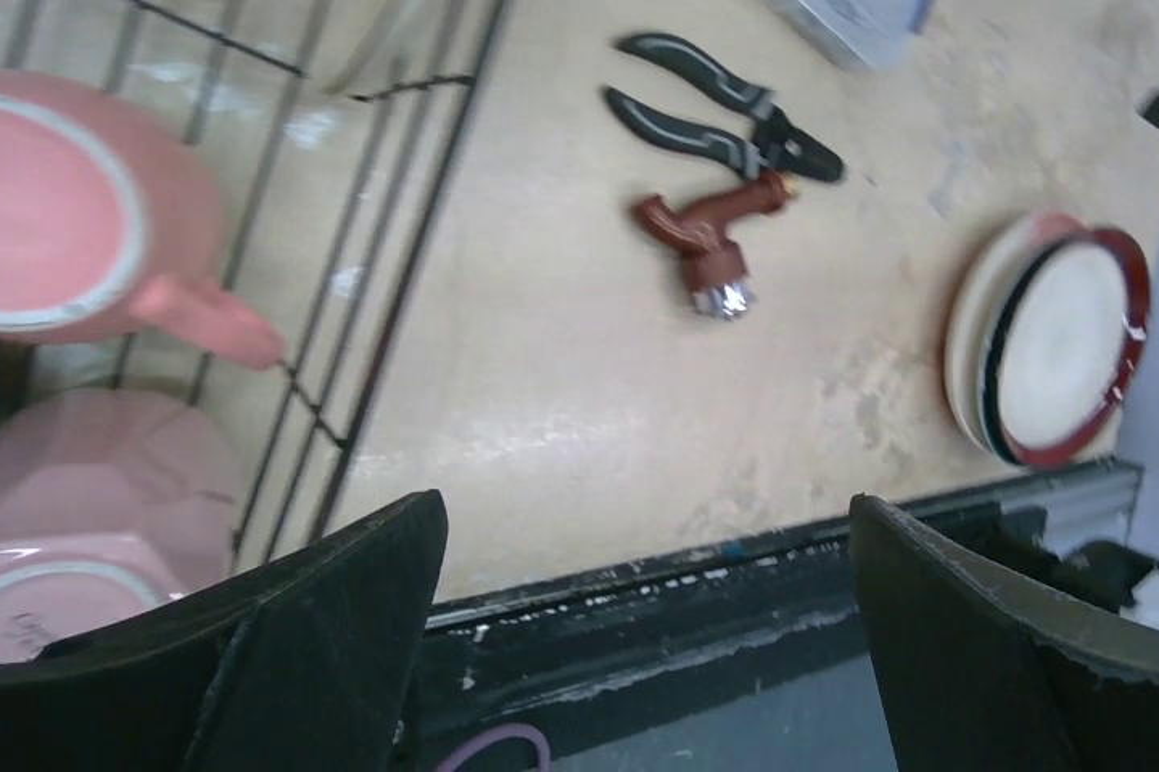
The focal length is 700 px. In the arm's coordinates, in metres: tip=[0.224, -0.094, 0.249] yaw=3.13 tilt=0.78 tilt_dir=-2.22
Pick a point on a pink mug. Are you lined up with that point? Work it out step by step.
Pink mug: at (103, 192)
Where the gripper would land if it went straight down: (416, 338)
Error right in the picture ≈ -0.099 m
Error up in the picture ≈ 0.065 m
Picture right, in the arm's axes = (cos(yaw), sin(yaw)) = (cos(3.13), sin(3.13)) = (-1.000, 0.012)
Picture up, in the arm's axes = (-sin(yaw), cos(yaw)) = (-0.012, -1.000)
Move = error right · picture right + error up · picture up = -0.099 · (-1.000, 0.012) + 0.065 · (-0.012, -1.000) = (0.098, -0.066) m
Target = tip + move = (0.224, -0.094) + (0.098, -0.066) = (0.322, -0.160) m
Distance to move = √(0.098² + (-0.066)²) = 0.118 m
Lined up (within 0.02 m)? 0.118 ≥ 0.02, so no
